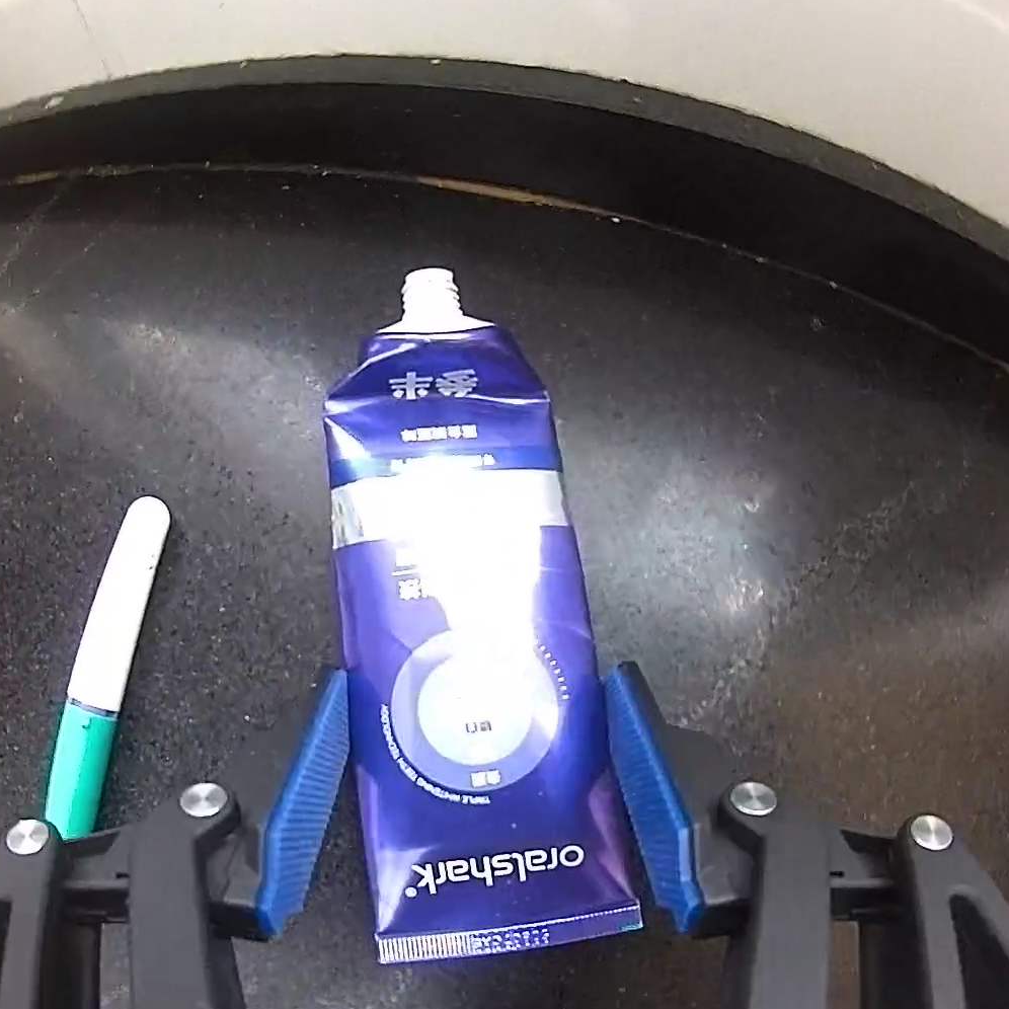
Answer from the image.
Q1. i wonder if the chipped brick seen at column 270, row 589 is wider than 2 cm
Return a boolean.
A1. Chipped brick not visible

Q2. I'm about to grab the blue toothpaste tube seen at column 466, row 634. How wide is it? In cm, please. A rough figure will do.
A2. 5

